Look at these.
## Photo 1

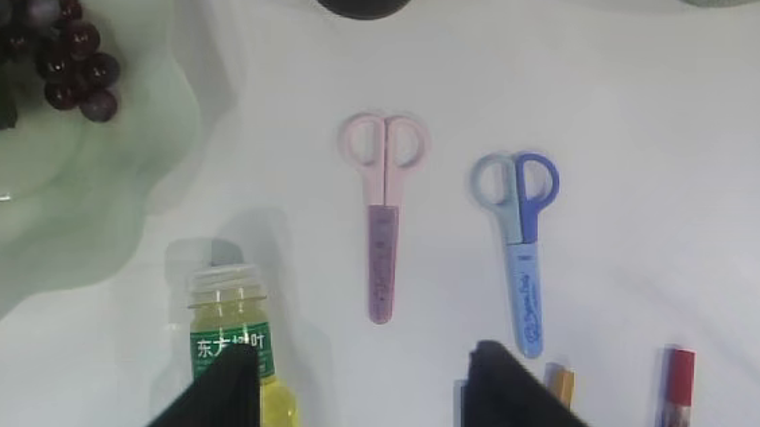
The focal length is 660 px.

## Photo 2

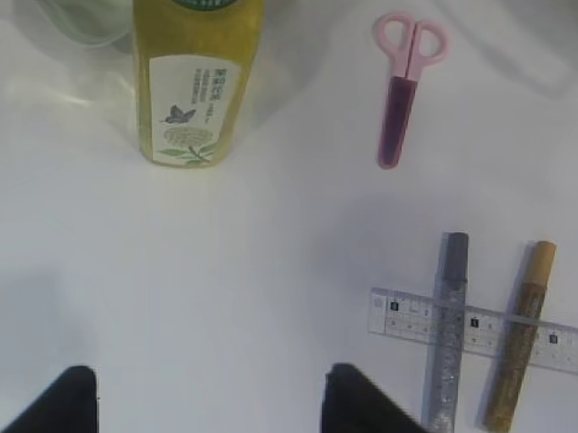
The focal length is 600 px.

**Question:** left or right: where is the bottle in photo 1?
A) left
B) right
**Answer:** A) left

